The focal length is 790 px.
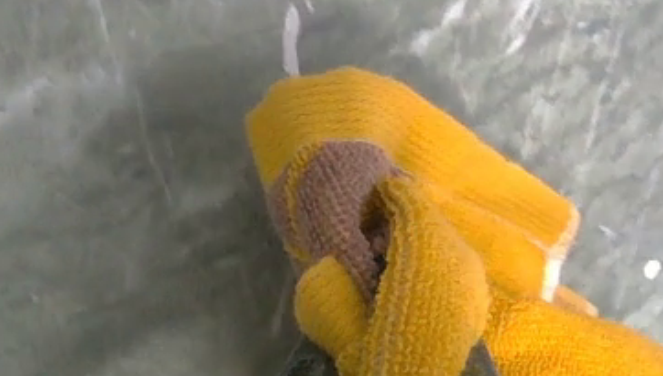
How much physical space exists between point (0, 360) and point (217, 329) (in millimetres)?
41

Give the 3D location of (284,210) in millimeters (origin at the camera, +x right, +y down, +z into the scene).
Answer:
(-7, 4, 134)

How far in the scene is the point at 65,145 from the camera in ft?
0.479

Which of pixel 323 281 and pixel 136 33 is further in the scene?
pixel 136 33

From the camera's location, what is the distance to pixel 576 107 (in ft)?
0.679

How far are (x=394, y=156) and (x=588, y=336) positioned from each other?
0.057 metres

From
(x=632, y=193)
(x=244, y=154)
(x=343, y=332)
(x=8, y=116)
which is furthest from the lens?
(x=632, y=193)

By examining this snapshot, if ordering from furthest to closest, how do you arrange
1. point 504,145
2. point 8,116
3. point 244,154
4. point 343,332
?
point 504,145 → point 244,154 → point 8,116 → point 343,332

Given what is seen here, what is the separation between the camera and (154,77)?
5.94 inches

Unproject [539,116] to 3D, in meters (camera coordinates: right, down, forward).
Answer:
(0.054, -0.018, 0.201)

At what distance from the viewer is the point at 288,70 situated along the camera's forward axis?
164mm

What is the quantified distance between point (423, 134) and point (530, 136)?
0.065 m

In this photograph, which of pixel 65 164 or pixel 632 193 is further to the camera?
pixel 632 193

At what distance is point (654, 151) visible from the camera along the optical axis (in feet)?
0.751

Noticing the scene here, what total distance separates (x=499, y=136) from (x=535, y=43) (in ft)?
0.082

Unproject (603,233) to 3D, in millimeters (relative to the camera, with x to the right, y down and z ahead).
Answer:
(80, 13, 225)

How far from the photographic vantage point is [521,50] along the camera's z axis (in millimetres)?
193

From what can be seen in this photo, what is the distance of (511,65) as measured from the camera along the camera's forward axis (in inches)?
7.59

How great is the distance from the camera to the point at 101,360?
15.8cm

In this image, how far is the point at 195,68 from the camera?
6.08 inches

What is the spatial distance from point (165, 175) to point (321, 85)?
3.6cm

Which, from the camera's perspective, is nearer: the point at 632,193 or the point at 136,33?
the point at 136,33
